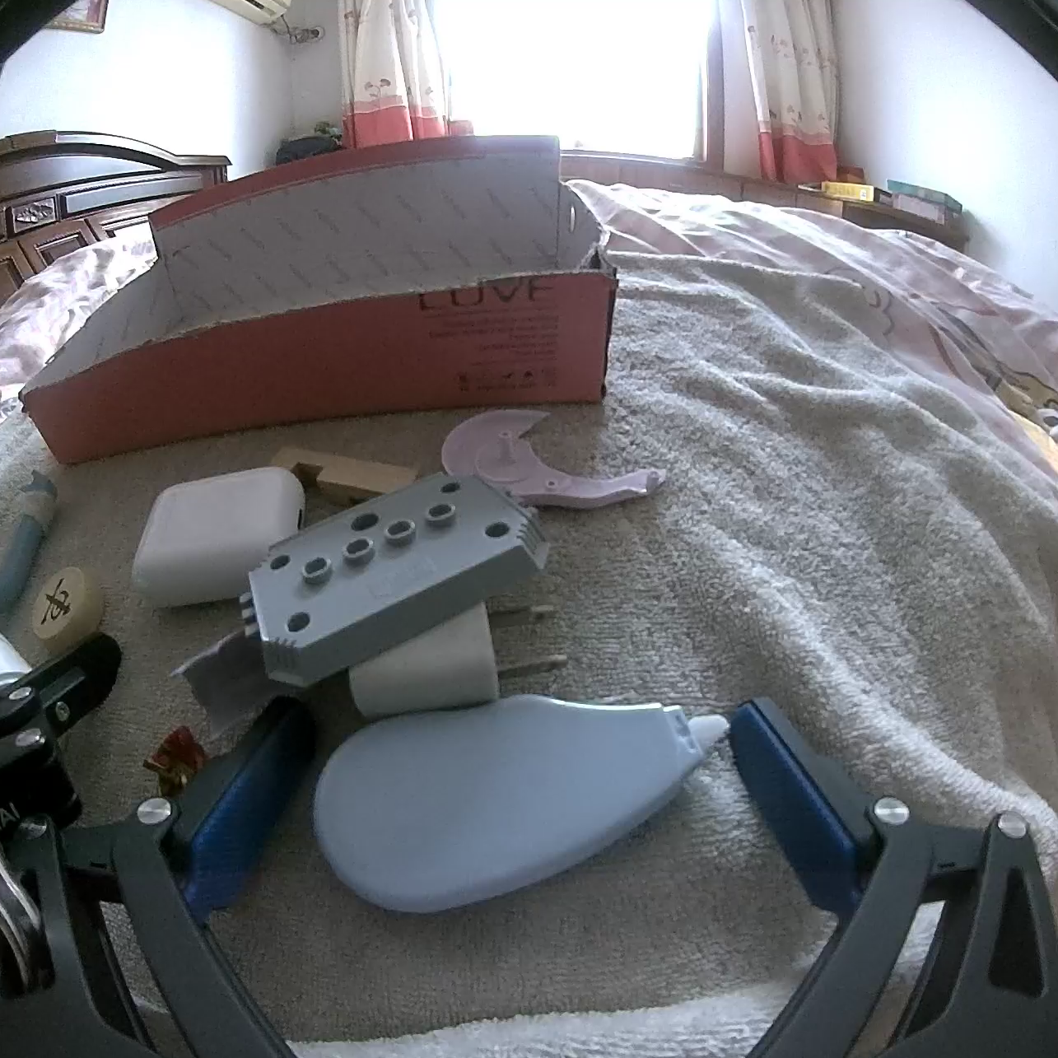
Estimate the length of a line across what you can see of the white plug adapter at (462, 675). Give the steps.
True size ≈ 1.7 cm
Endpoints: (438, 626), (477, 704)
Size in the image = √((477 − 438)² + (704 − 626)²) = 87 px
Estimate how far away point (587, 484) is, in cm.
14.8
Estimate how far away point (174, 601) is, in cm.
12.0
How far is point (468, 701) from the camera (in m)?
0.095
